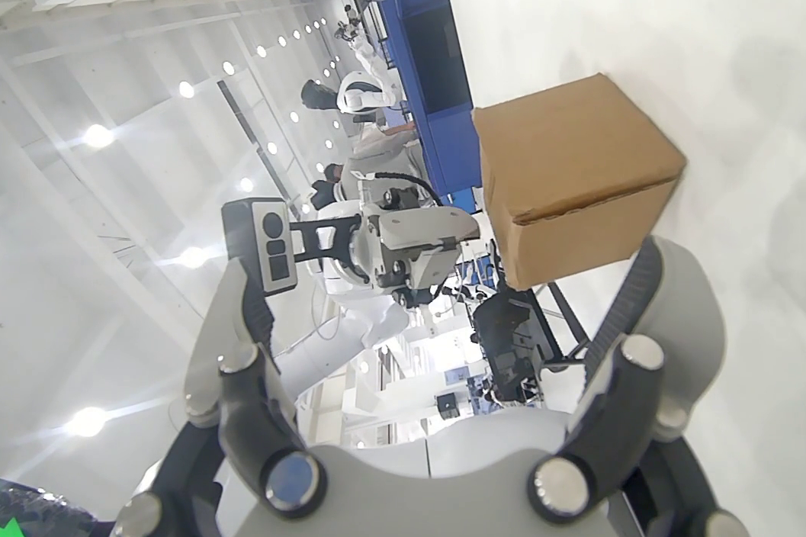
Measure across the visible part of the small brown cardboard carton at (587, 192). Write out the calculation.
Actual size ~ 10.5 cm
Endpoints: (556, 87), (609, 264)
Size in the image = sqrt((609 - 556)**2 + (264 - 87)**2) = 185 px
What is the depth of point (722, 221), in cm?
15.1
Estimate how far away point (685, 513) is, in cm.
6.5
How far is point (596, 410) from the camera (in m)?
0.07
